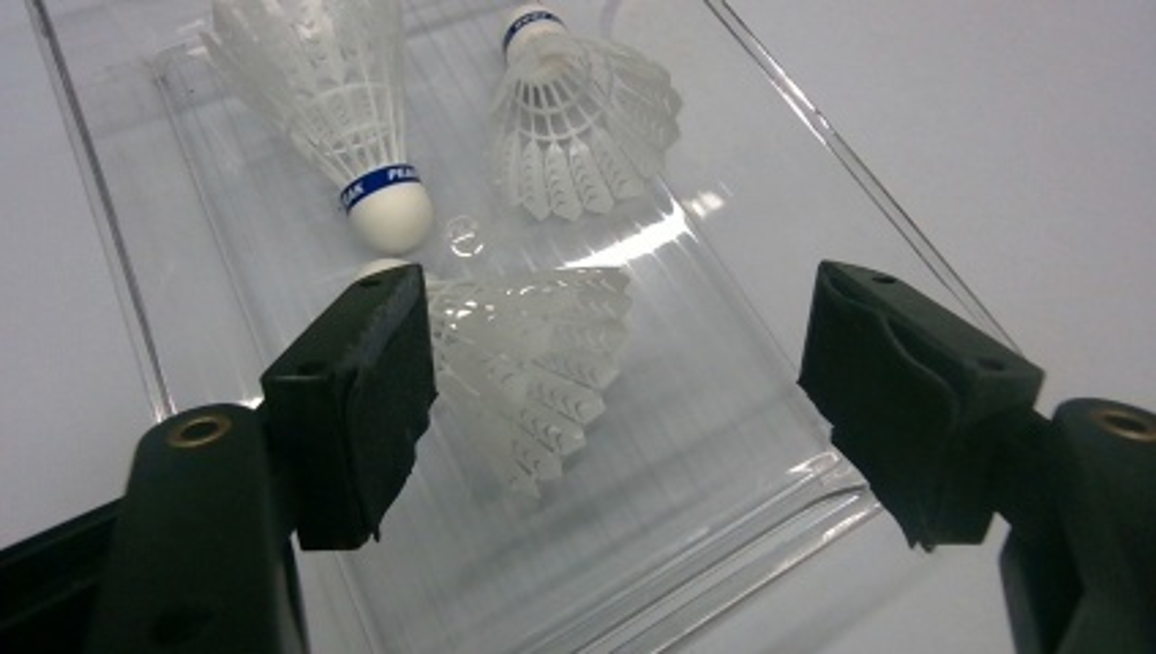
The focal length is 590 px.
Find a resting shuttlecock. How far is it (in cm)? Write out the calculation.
Position in the image: (560, 115)
Endpoints: (531, 211), (610, 43)
Size in the image = sqrt((610 - 531)^2 + (211 - 43)^2) = 186 px
Actual size: about 6.2 cm
Distance from the camera = focal length * actual size / size in the image = 590 * 6.2 / 186 = 19.7 cm
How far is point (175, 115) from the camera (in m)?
0.218
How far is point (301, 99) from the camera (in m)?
0.172
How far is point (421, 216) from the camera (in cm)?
18.4
